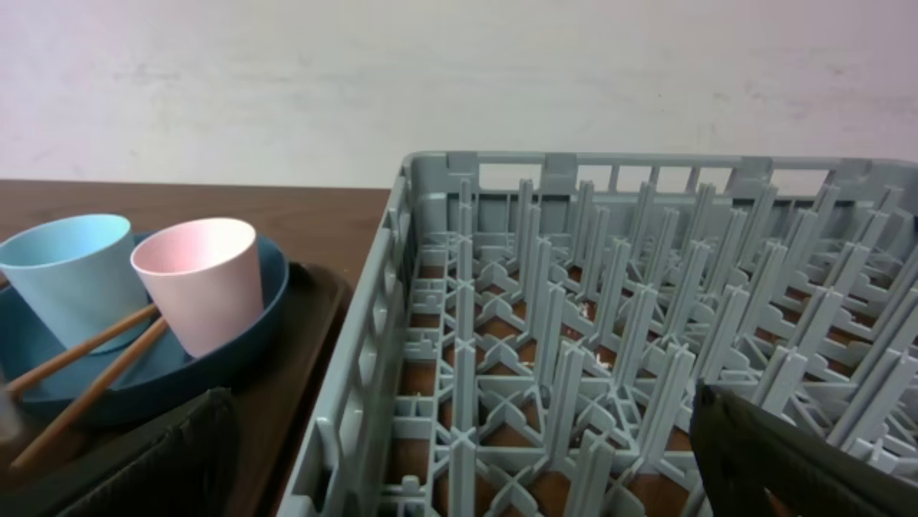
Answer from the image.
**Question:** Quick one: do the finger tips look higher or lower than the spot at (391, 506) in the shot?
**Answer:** higher

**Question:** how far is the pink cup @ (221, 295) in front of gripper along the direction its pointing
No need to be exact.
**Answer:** 19 cm

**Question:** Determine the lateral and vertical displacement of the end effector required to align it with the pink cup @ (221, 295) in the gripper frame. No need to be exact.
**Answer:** left by 15 cm / down by 7 cm

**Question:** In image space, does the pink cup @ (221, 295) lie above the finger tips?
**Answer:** yes

